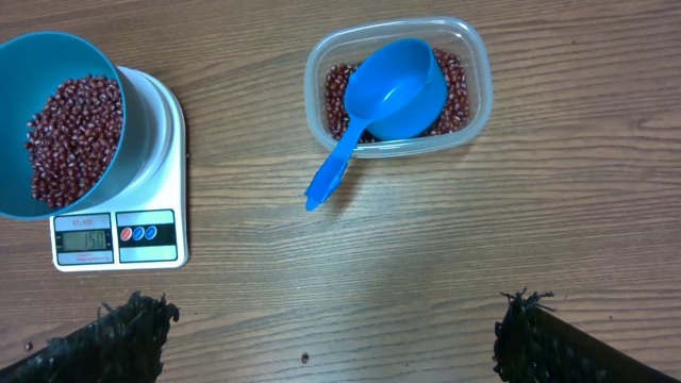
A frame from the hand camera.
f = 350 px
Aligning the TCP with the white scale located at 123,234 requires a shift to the left.
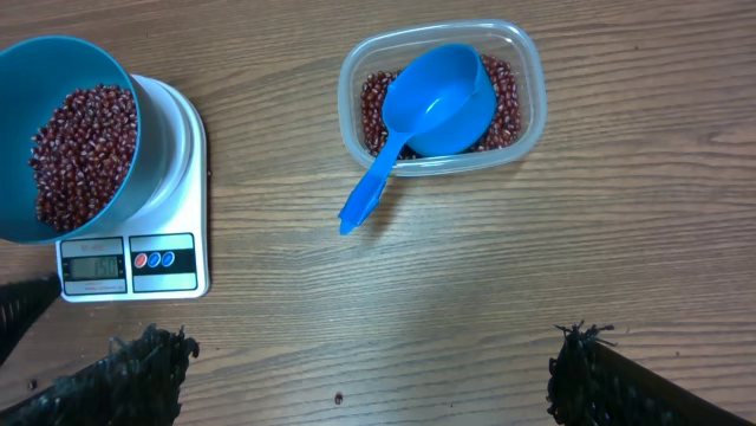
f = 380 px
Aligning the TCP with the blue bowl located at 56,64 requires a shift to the left.
